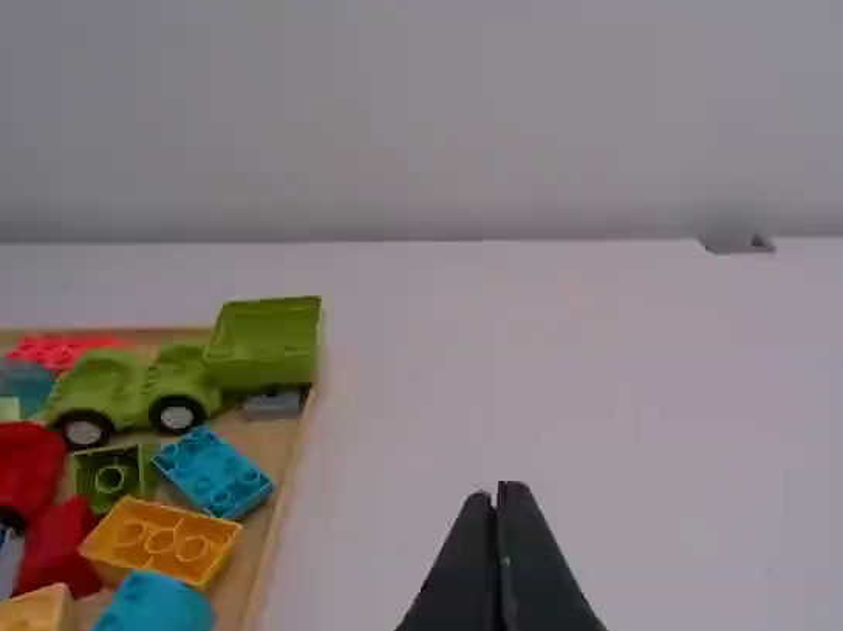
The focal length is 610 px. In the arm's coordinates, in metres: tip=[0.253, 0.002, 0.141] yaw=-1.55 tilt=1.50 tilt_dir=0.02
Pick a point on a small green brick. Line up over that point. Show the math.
Small green brick: pixel (105, 474)
Going straight down, the gripper lands: below the image
Offset right in the image ≈ -0.198 m
Offset up in the image ≈ 0.152 m
Image right, in the arm's axes = (cos(yaw), sin(yaw)) = (cos(-1.55), sin(-1.55)) = (0.021, -1.000)
Image up, in the arm's axes = (-sin(yaw), cos(yaw)) = (1.000, 0.021)
Move = offset right × image right + offset up × image up = -0.198 × (0.021, -1.000) + 0.152 × (1.000, 0.021) = (0.148, 0.201) m
New position = tip + move = (0.253, 0.002) + (0.148, 0.201) = (0.401, 0.203) m
Length of the move = √(0.148² + 0.201²) = 0.250 m
Lined up to begin with (within 0.02 m)? 0.250 ≥ 0.02, so no
